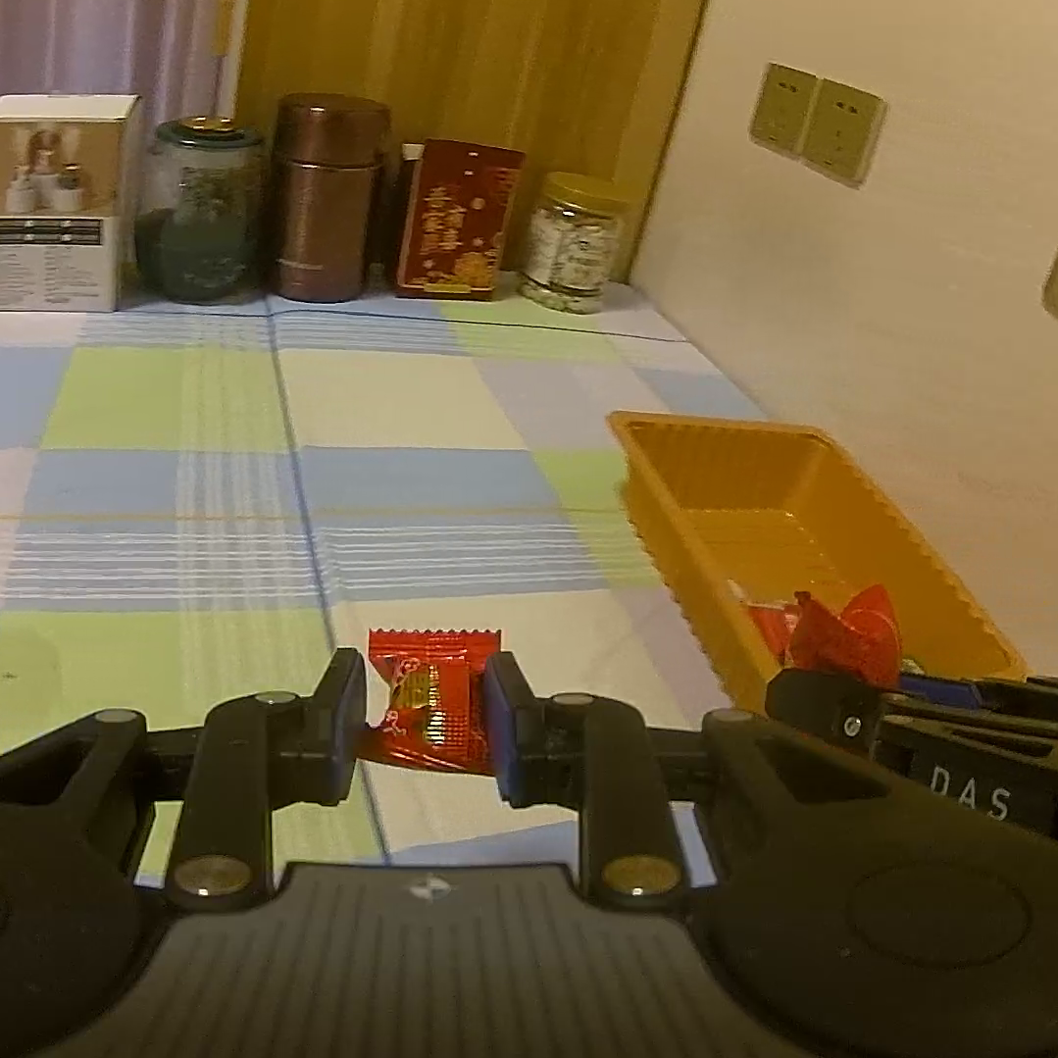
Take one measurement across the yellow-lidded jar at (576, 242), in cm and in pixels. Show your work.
Physical size ≈ 9.9 cm
Edges: (528, 231), (617, 252)
Size in the image = √((617 − 528)² + (252 − 231)²) = 91 px
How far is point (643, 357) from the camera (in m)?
0.727
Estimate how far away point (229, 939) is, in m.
0.051
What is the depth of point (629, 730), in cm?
9.2
